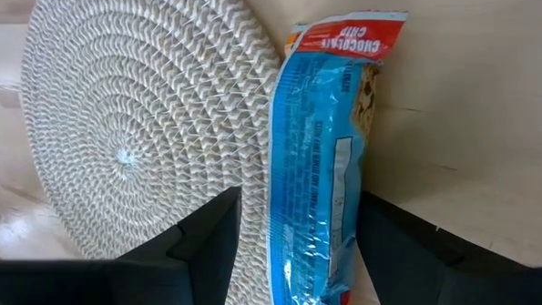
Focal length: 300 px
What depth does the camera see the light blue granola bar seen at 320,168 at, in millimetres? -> That's 82 millimetres.
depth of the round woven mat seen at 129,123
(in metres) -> Estimated at 0.153 metres.
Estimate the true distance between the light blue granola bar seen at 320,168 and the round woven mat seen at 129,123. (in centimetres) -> They're about 11.4 centimetres apart.
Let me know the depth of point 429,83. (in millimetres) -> 90 millimetres.
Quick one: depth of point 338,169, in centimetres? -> 8.1 centimetres or so.
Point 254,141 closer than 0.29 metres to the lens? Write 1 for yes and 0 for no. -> 1
